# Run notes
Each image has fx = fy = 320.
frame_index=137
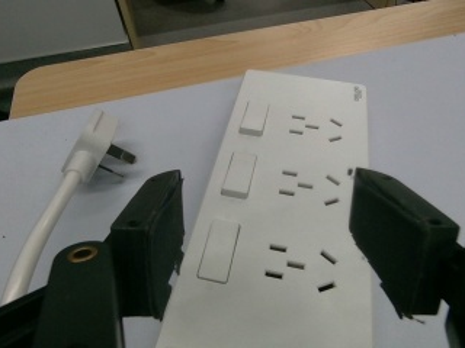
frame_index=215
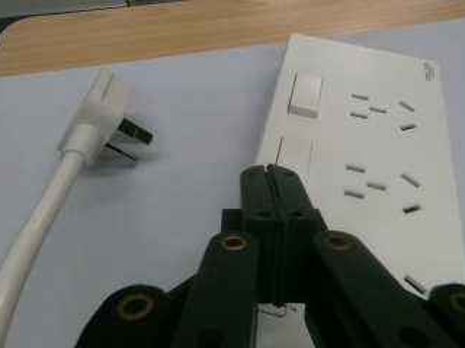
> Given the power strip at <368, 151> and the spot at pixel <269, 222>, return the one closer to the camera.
spot at pixel <269, 222>
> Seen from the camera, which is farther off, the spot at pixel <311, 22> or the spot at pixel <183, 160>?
spot at pixel <311, 22>
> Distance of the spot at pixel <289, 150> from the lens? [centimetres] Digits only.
13.7
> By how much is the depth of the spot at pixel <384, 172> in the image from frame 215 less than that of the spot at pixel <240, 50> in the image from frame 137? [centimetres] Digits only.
18.7
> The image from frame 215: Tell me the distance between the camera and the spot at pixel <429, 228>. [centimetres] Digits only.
12.1
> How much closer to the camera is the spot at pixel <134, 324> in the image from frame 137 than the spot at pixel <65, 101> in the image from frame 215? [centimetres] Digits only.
2.8
